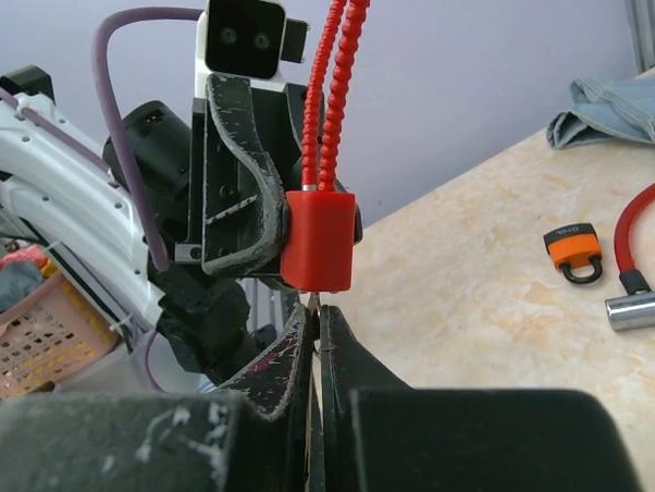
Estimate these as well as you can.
distance from camera to the spot at [5, 196]? I need it in m. Round it. Digits only.
Answer:
0.40
Find the depth of the spot at [182, 150]. I need it in m. Round it. Digits only.
Answer:
0.29
does the spot at [299, 261] exceed 0.2 m in distance from the camera
Answer:
no
Tell me how far into the scene the spot at [292, 21] sits, measured from the camera. I need it in m. Round it. Digits only.
Answer:
0.24
depth from camera for the spot at [568, 157]
I need it in m. Round it. Digits only.
Answer:
0.58
Is the spot at [495, 307] nearer the camera than the spot at [251, 73], or is it the reverse?
Answer:
spot at [251, 73]
